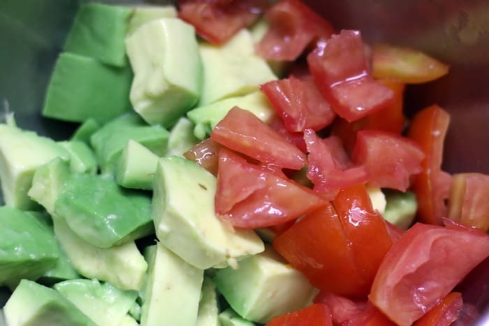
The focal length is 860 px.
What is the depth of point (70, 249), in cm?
18.6
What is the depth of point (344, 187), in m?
0.181
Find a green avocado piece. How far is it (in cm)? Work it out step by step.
Pixel: (195, 216)
Opposite edges: (158, 162), (230, 262)
Size in the image = √((230 − 158)² + (262 − 162)²) = 123 px
Real size ≈ 2.5 cm
Distance from the camera = focal length × real size / size in the image = 860 × 2.5 / 123 = 17.5 cm
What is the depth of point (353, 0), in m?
0.210
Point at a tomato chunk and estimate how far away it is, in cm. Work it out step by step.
Pixel: (258, 194)
Opposite edges: (218, 181), (321, 205)
Size in the image = √((321 − 218)² + (205 − 181)²) = 106 px
Real size ≈ 2.2 cm
Distance from the camera = focal length × real size / size in the image = 860 × 2.2 / 106 = 17.8 cm
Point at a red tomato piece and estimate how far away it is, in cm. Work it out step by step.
Pixel: (432, 163)
Opposite edges: (430, 107), (430, 223)
Size in the image = 223 − 107 = 116 px
Real size ≈ 2.7 cm
Distance from the camera = focal length × real size / size in the image = 860 × 2.7 / 116 = 20.0 cm
